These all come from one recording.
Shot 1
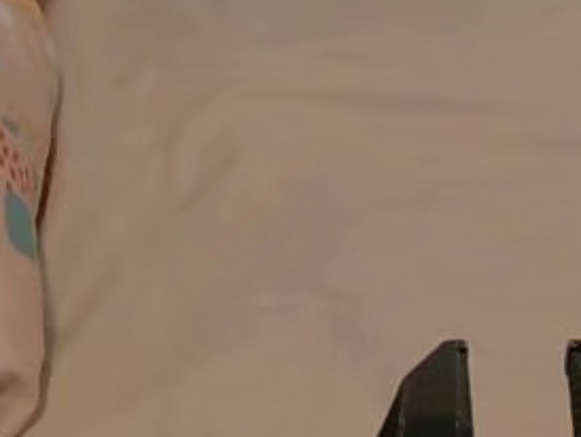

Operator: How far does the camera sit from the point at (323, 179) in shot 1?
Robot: About 551 mm from the camera.
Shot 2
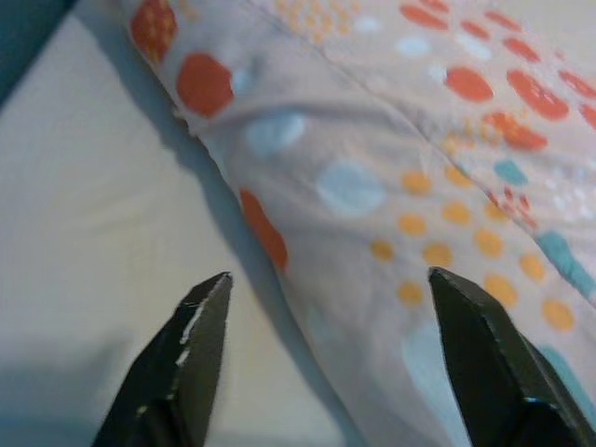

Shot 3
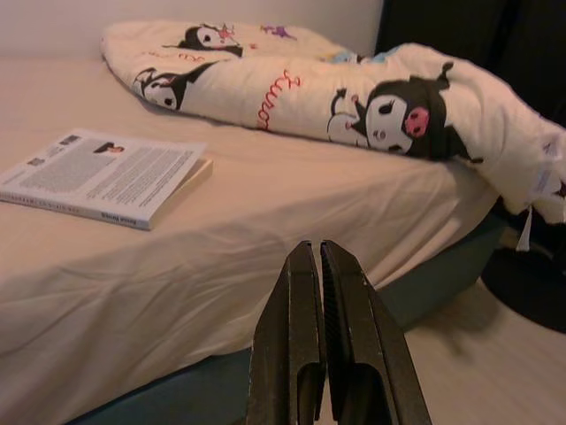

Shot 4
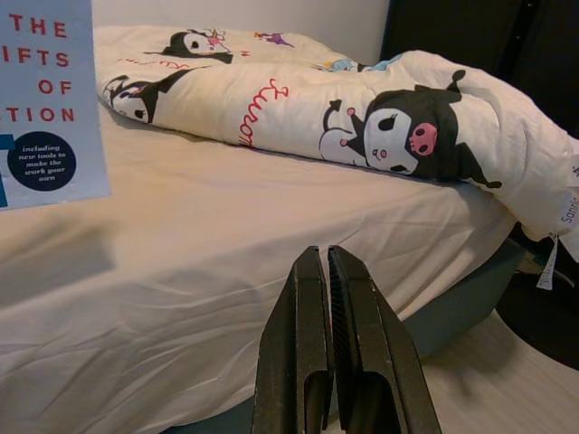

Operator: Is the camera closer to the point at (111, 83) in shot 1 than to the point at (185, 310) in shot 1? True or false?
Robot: false
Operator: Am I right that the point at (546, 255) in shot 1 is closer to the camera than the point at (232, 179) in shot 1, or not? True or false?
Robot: true
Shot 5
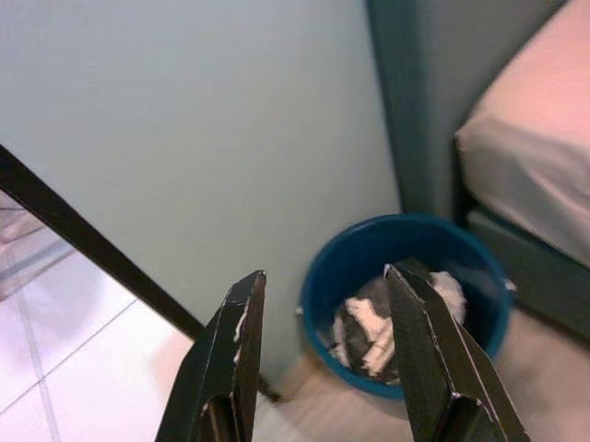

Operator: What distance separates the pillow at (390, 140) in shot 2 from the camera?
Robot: It's 237 mm away.
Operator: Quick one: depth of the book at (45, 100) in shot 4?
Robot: About 207 mm from the camera.
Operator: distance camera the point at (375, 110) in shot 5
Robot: Looks like 568 mm.
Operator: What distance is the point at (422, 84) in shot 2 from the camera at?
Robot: About 249 mm.
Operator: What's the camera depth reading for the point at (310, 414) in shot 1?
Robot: Around 395 mm.
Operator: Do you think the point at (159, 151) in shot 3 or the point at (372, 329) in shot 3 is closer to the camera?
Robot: I'd say the point at (372, 329) in shot 3.
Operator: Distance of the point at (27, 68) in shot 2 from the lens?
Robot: Its depth is about 426 mm.
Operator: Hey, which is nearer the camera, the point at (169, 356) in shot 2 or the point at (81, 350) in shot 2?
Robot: That's the point at (169, 356) in shot 2.
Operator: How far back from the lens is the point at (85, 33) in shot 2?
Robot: 469 mm or so.
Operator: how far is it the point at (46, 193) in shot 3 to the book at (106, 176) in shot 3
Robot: Approximately 62 mm.
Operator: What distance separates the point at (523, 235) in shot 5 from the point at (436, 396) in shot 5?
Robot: I get 622 mm.
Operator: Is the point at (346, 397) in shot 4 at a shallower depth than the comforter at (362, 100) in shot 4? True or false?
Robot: true
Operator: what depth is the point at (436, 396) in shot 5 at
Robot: The camera is 74 mm from the point at (436, 396) in shot 5.
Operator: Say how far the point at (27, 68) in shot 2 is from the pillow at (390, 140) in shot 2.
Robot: ~426 mm
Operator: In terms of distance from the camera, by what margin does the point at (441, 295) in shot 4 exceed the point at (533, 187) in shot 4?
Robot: by 150 mm
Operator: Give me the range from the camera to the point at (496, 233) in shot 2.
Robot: Around 205 mm.
